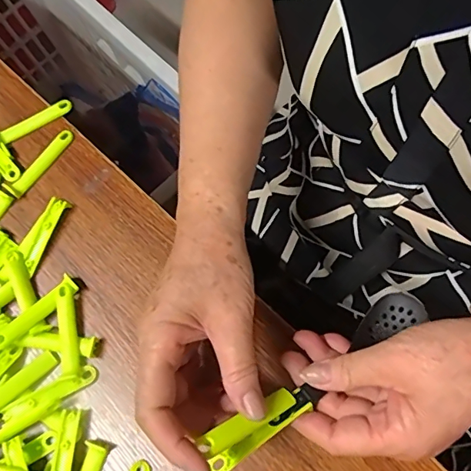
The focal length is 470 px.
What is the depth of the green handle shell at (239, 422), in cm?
28.7
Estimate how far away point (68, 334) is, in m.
0.37
